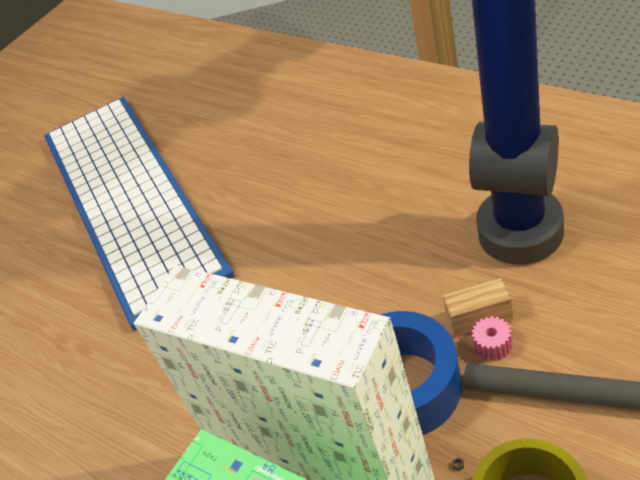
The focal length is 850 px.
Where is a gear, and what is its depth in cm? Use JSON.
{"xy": [492, 338], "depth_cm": 81.7}
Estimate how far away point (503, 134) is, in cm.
79.5
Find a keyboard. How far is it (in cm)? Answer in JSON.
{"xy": [131, 205], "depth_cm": 108.9}
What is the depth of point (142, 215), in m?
1.066
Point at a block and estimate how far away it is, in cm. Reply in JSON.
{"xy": [477, 306], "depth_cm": 82.8}
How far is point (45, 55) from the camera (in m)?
1.431
